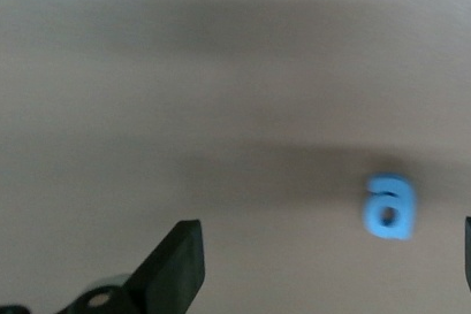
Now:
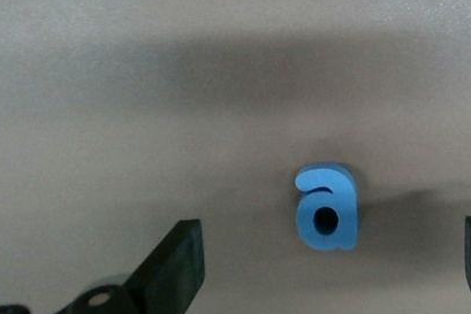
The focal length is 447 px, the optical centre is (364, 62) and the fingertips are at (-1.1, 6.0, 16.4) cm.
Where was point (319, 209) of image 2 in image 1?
[385, 207]
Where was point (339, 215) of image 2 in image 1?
[400, 214]
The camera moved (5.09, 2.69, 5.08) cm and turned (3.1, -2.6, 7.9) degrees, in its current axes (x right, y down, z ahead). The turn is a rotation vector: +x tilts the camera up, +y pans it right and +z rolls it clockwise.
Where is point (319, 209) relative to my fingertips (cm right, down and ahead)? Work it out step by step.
In image 1: (385, 207)
Lens distortion: small
Without the rotation = (385, 207) rotated by (-3.1, 2.6, -7.9) degrees = (428, 229)
Shift in x = 428 - 319 = 109 px
Pixels from centre = 428 - 364 = 64 px
Depth = (focal length * move right - pixels from centre * move ahead) / shift = (447 * 5.09 - 64 * 5.08) / 109 = (2275.23 - 325.12) / 109 = 1950.11 / 109 = 17.9 cm
Right of the camera = (x - centre x) * depth / focal length = (319 - 364) * 17.9 / 447 = -1.8 cm
Down from the camera = (y - centre y) * depth / focal length = (209 - 62) * 17.9 / 447 = 5.9 cm
From the fingertips = (right, down, depth) - fingertips = (-1.8, 5.9, 17.9) - (-1.1, 6.0, 16.4) = (-0.7, -0.1, 1.5) cm
Between the fingers? no
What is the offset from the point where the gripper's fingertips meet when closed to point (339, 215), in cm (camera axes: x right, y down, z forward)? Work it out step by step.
In image 1: (400, 214)
Lens distortion: small
Without the rotation = (400, 214) rotated by (-3.1, 2.6, -7.9) degrees = (444, 234)
Shift in x = 444 - 339 = 105 px
Pixels from centre = 444 - 364 = 80 px
Depth = (focal length * move right - pixels from centre * move ahead) / shift = (447 * 5.09 - 80 * 5.08) / 105 = (2275.23 - 406.4) / 105 = 1868.83 / 105 = 17.8 cm
Right of the camera = (x - centre x) * depth / focal length = (339 - 364) * 17.8 / 447 = -1.0 cm
Down from the camera = (y - centre y) * depth / focal length = (215 - 62) * 17.8 / 447 = 6.1 cm
From the fingertips = (right, down, depth) - fingertips = (-1.0, 6.1, 17.8) - (-1.1, 6.0, 16.4) = (0.1, 0.1, 1.4) cm
Between the fingers? maybe
